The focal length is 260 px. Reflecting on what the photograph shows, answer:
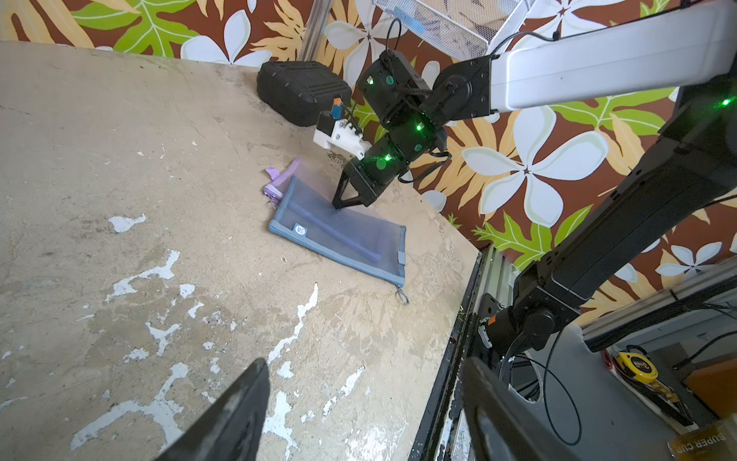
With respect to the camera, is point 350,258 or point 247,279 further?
point 350,258

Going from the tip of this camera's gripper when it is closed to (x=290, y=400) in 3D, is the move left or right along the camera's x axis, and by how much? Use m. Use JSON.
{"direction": "left", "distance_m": 0.075}

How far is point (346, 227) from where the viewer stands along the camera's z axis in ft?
1.448

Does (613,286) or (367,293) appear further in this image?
(613,286)

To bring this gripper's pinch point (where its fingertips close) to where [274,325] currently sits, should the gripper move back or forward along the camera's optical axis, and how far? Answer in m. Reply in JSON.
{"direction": "forward", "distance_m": 0.194}

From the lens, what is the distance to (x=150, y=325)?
0.235m

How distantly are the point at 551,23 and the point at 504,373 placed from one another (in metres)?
0.602

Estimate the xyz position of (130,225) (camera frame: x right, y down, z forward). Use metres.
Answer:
(-0.254, -0.002, 0.277)

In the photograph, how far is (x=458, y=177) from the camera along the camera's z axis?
26.92 inches

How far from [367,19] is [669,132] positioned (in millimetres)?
649

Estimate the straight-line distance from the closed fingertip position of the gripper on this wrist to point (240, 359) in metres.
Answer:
0.213

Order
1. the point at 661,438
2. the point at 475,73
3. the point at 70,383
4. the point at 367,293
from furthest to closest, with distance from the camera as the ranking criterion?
the point at 661,438, the point at 367,293, the point at 475,73, the point at 70,383

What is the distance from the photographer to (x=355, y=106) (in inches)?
30.26

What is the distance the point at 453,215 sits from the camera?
2.389 feet

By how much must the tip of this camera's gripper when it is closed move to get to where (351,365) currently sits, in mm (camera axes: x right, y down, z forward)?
(-19, 101, 210)

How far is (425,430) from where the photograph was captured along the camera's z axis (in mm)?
304

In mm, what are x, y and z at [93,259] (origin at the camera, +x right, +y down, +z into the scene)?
(-258, 28, 243)

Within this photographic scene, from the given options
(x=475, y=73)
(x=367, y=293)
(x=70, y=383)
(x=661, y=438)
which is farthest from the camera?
(x=661, y=438)

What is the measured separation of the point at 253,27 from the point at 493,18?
534mm

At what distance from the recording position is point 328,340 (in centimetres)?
31.1

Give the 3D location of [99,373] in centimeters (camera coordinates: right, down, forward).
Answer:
(-20.9, 10.6, 20.1)

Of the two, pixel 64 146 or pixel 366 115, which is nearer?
pixel 64 146

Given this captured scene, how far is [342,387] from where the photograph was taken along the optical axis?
286 millimetres

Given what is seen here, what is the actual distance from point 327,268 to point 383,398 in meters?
0.170

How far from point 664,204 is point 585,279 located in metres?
0.107

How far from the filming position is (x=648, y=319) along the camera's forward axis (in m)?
0.543

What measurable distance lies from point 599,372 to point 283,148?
2.664ft
